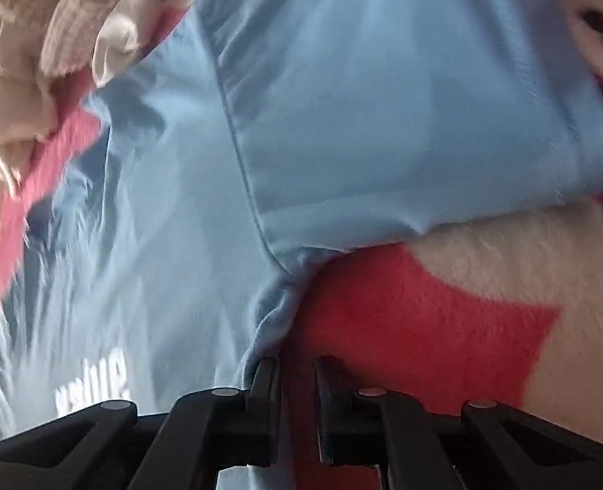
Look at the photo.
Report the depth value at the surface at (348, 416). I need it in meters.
0.096
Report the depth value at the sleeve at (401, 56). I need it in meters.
0.158
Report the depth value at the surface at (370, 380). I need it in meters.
0.155
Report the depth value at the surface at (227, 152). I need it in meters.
0.220
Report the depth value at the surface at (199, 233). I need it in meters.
0.226
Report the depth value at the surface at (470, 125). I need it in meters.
0.137
